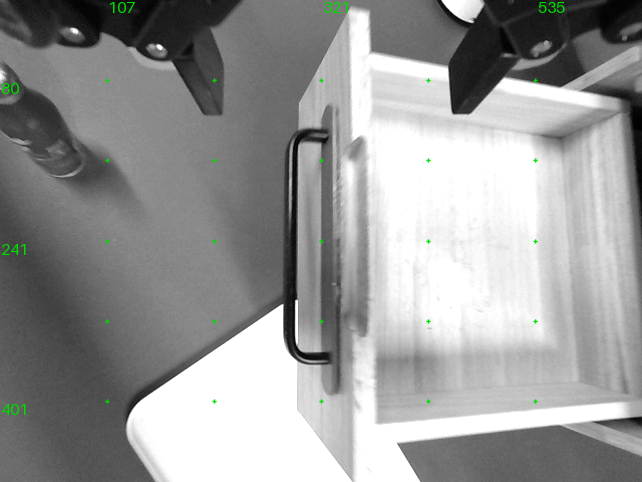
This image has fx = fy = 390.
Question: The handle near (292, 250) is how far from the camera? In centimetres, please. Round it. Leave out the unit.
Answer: 26

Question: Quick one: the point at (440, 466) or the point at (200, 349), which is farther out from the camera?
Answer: point at (440, 466)

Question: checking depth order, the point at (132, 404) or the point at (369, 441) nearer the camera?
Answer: point at (369, 441)

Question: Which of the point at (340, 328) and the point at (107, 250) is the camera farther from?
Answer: point at (107, 250)

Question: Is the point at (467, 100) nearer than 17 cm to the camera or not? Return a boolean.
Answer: True

